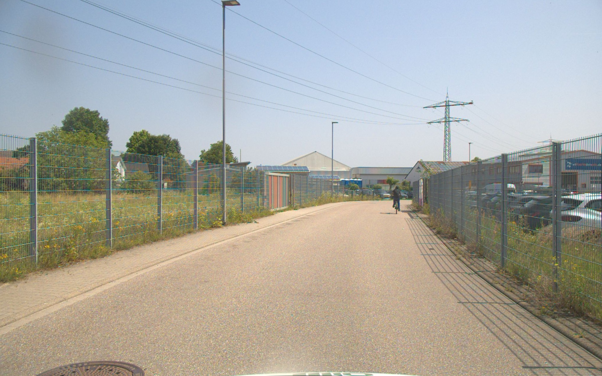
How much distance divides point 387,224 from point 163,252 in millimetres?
11444

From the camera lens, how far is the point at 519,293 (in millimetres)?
7335

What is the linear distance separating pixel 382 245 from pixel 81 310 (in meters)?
8.69

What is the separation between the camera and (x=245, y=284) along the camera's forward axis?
778 cm

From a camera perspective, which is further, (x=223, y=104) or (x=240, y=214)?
(x=240, y=214)

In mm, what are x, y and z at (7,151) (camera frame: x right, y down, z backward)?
(-4427, -475, -7520)

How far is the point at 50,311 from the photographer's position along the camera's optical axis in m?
6.01

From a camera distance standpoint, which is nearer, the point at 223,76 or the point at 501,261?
the point at 501,261

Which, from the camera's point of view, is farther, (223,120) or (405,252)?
(223,120)

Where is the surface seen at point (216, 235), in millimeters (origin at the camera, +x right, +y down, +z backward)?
(-2586, 1385, -14606)

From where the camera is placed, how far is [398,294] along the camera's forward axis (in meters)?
7.15

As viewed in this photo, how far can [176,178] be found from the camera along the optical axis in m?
14.1

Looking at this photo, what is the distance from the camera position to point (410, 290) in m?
7.59

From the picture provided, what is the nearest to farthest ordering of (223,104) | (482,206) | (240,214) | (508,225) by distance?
(508,225)
(482,206)
(223,104)
(240,214)

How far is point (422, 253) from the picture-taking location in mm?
11873

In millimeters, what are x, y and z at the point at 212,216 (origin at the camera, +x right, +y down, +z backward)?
(-3244, 1026, -17515)

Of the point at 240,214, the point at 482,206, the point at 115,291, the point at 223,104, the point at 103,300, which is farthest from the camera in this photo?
the point at 240,214

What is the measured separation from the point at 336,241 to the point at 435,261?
4.04 metres

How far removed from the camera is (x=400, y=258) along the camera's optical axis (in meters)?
11.0

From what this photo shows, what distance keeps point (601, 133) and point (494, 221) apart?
4717mm

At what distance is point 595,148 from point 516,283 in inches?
113

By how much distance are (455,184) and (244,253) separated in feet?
27.2

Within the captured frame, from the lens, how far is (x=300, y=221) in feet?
69.9
